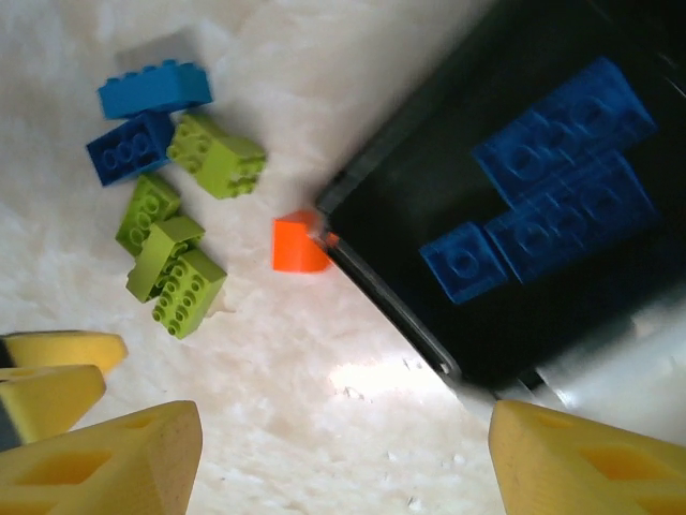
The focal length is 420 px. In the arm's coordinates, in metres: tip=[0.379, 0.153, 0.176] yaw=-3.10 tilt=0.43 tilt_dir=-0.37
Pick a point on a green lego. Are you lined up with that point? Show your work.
Green lego: at (194, 283)
Spot straight below the gripper: (449, 258)
Offset right in the picture ≈ -0.175 m
Offset up in the picture ≈ -0.037 m
Picture right, in the arm's axes = (cos(yaw), sin(yaw)) = (cos(-3.10), sin(-3.10)) = (-0.999, -0.042)
Picture up, in the arm's axes = (-sin(yaw), cos(yaw)) = (0.042, -0.999)
Move = offset right × picture right + offset up × picture up = -0.175 × (-0.999, -0.042) + (-0.037) × (0.042, -0.999) = (0.173, 0.044) m
New position = tip + move = (0.379, 0.153) + (0.173, 0.044) = (0.552, 0.197) m
Distance to move = √(0.173² + 0.044²) = 0.179 m
Lined up (within 0.02 m)? 0.179 ≥ 0.02, so no
